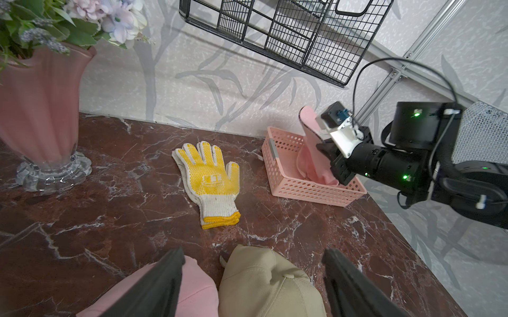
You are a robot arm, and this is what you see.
Question: After rotating the image 180 degrees, would the yellow work glove be shown lower than the tan cap at x=265, y=287?
[A] yes
[B] no
Answer: A

Question: Suppose a laser rangefinder on the camera measures both. Which reflection returns sooner, the yellow work glove or the tan cap at x=265, y=287?
[A] the tan cap
[B] the yellow work glove
Answer: A

Question: If the true camera distance of the tan cap at x=265, y=287 were mistakenly recorded as the distance of the yellow work glove, would the recorded value for the yellow work glove be too low or too high?
[A] too high
[B] too low
Answer: B

